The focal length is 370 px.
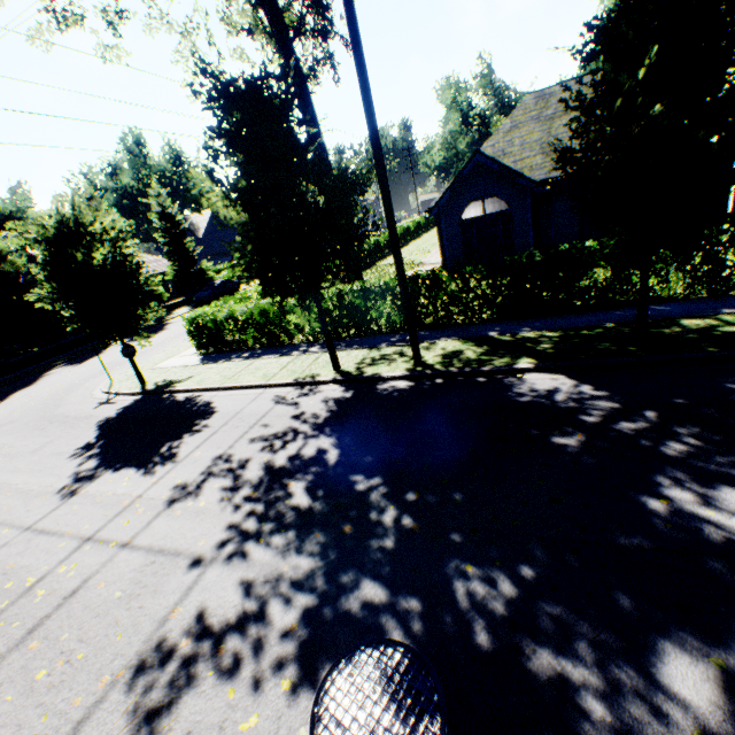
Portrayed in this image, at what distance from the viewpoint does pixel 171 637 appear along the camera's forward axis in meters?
4.13

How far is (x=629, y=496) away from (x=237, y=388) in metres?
9.76

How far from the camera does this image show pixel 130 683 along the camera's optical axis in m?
3.77

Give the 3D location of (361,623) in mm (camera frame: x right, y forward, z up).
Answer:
(-65, 3789, -2635)

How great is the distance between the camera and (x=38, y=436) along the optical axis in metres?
11.2

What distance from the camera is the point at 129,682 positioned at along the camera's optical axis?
3.78 meters

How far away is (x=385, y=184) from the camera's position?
7.71 meters

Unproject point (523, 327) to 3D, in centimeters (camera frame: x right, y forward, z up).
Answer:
(423, 1000, 108)

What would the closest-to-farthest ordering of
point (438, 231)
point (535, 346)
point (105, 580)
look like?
1. point (105, 580)
2. point (535, 346)
3. point (438, 231)

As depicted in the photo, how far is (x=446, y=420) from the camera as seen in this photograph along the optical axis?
6.89 meters

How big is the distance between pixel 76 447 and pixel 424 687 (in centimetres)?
1061

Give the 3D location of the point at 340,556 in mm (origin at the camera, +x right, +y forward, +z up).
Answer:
(-339, 4613, -2372)

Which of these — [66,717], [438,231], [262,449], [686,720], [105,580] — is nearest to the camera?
[686,720]

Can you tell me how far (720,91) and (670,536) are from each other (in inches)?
222

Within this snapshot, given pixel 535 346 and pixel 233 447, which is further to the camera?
pixel 535 346

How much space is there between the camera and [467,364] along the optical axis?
8664 millimetres

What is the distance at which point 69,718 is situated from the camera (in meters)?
3.60

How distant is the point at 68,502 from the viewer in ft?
24.0

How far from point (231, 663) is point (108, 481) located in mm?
5701

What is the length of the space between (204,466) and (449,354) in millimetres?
6226

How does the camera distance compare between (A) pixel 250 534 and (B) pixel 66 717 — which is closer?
(B) pixel 66 717

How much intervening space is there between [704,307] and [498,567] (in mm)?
8659
